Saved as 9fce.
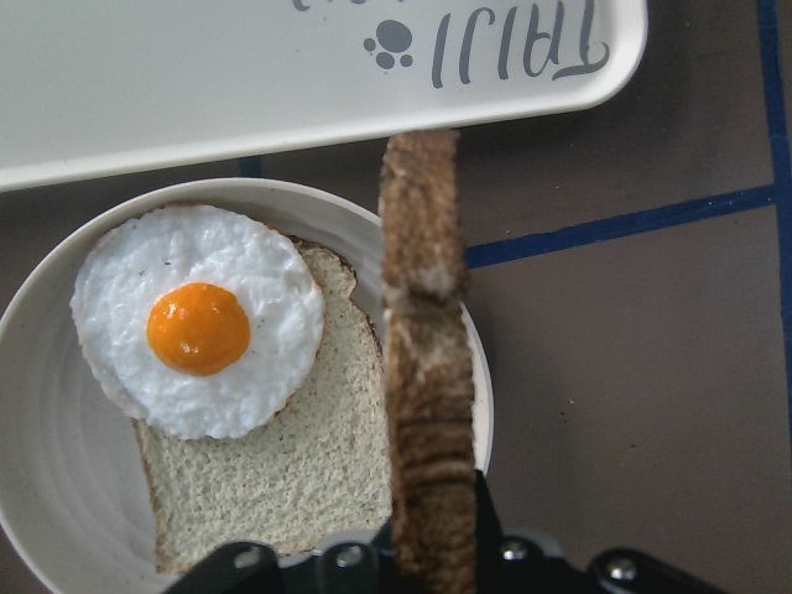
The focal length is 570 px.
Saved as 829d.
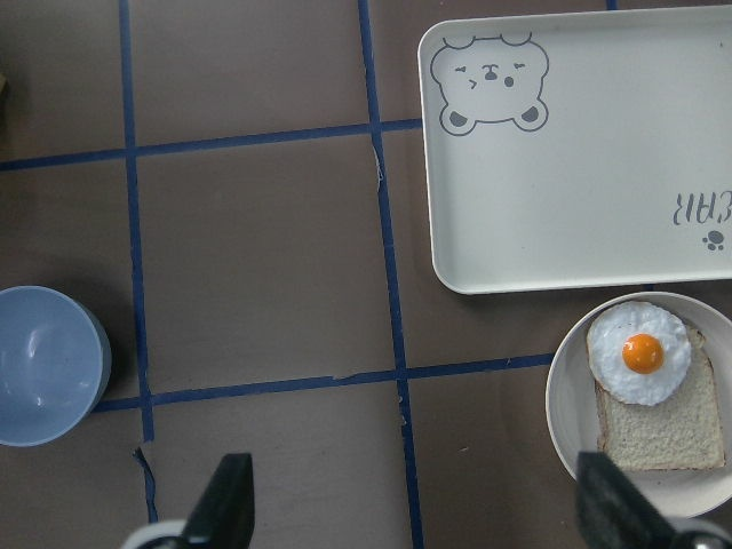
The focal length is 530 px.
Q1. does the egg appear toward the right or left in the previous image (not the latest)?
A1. Left

